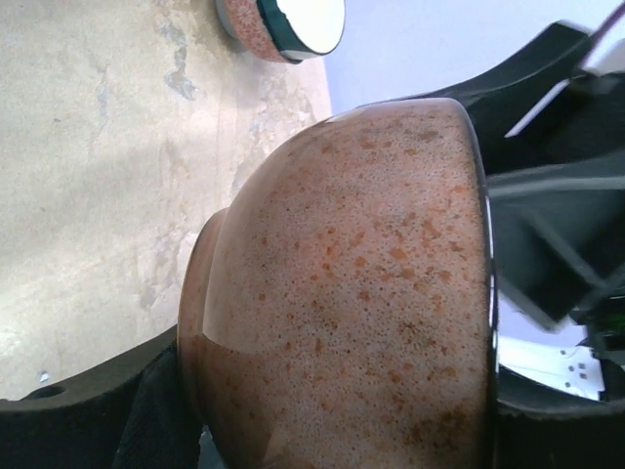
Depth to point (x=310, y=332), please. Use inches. It's 2.9in away.
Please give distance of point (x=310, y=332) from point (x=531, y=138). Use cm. They're about 15.2cm apart.
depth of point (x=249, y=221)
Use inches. The camera is 3.4in from point (x=249, y=221).
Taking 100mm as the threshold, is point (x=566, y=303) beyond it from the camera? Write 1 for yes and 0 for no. 1
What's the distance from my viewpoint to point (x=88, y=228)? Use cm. About 25.5cm from the camera.
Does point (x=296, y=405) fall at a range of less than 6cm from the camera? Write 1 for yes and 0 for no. 0
